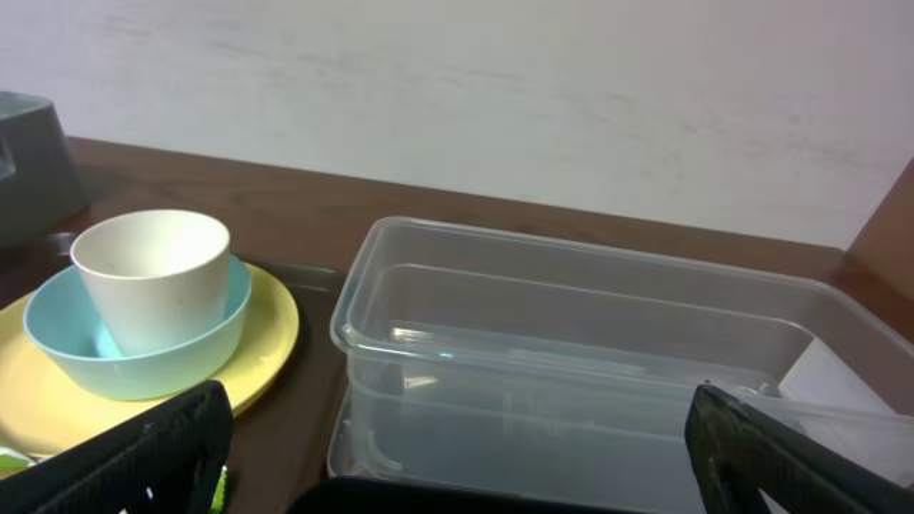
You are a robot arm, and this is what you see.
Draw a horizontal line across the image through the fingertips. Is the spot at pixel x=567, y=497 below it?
Yes.

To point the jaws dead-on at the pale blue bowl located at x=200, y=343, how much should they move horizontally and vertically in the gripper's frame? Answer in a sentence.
To line the gripper up with the pale blue bowl located at x=200, y=343 in its own frame, it should move 14.3 centimeters left and 8.2 centimeters down.

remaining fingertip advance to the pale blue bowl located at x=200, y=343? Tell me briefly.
14.3 centimeters more.

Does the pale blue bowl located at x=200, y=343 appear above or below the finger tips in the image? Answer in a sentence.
The pale blue bowl located at x=200, y=343 appears above the finger tips in the image.

